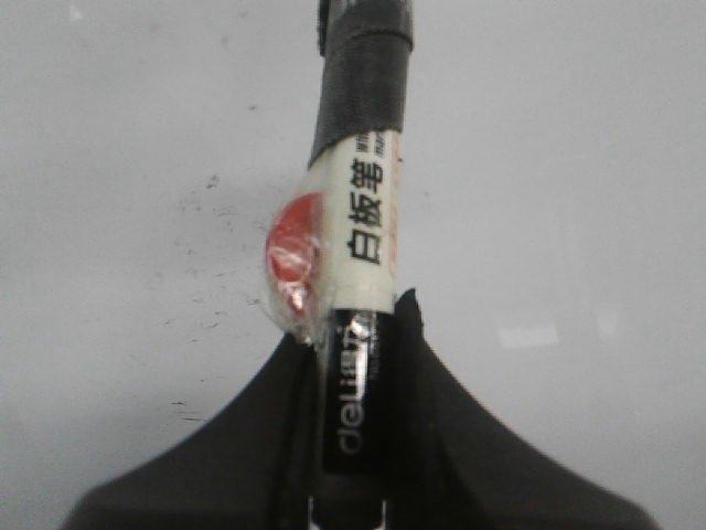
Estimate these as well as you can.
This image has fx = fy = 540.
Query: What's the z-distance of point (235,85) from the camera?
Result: 9.1 inches, roughly.
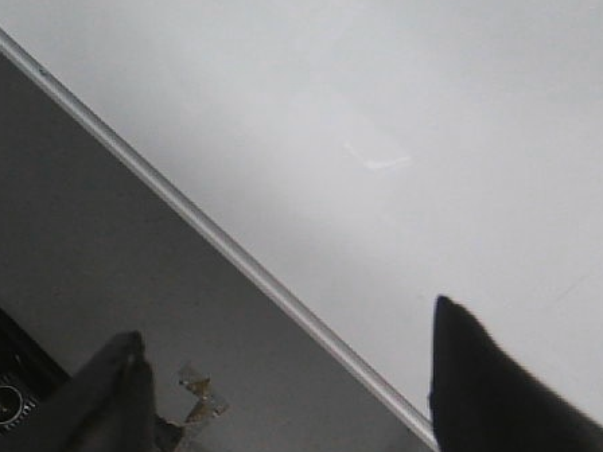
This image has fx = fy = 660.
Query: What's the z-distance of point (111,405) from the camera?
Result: 3.7 inches, roughly.
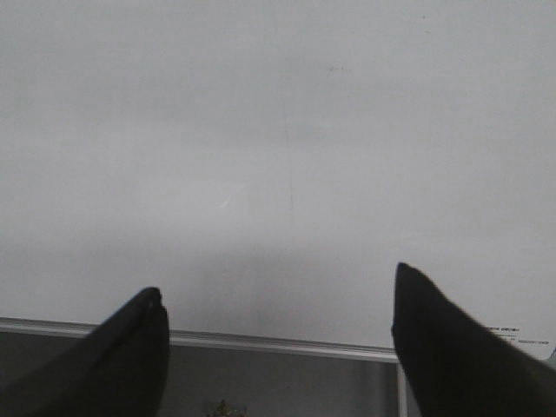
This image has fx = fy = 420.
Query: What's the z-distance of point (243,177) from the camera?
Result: 11.4 inches, roughly.
